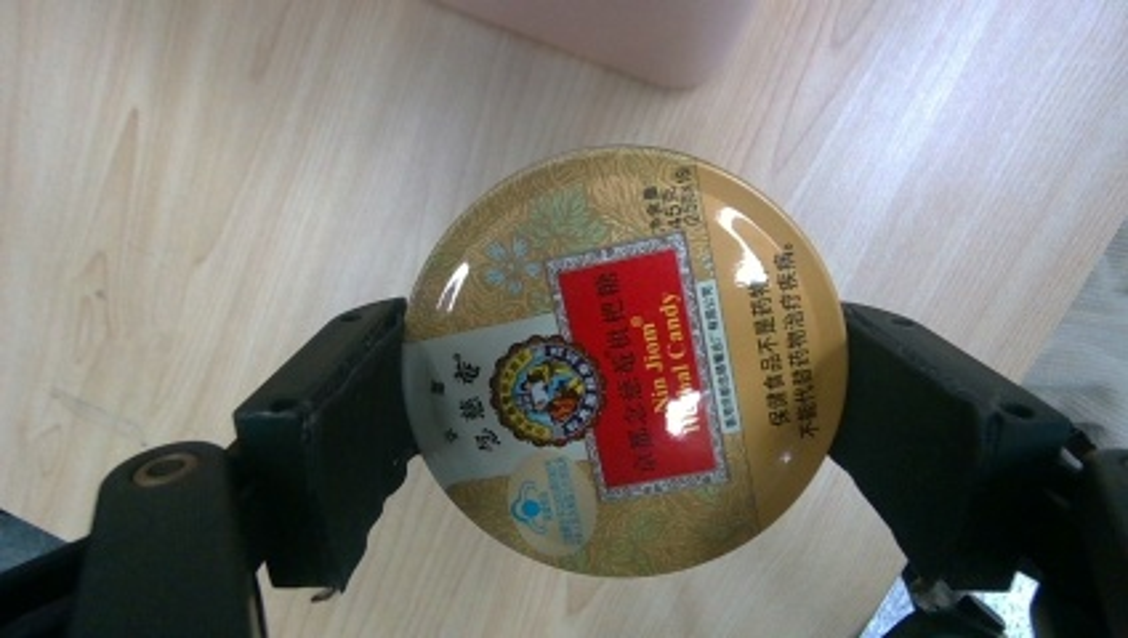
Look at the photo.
> Estimate the camera's range to the round tin. I need it in centimeters.
8.7 cm
> What's the actual width across the round tin? I need it in centimeters.
6.8 cm
> How far off is the red label from whoever took this picture? I need it in centimeters.
8.5 cm
> Please give distance of the round tin near (x=623, y=349) from the red label near (x=623, y=296). I need it in centimeters.
0.8 cm
